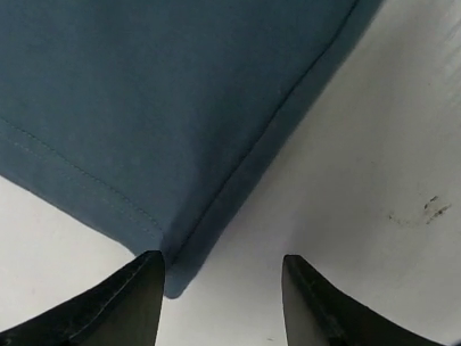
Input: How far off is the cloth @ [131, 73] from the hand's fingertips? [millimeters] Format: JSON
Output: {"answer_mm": 66}
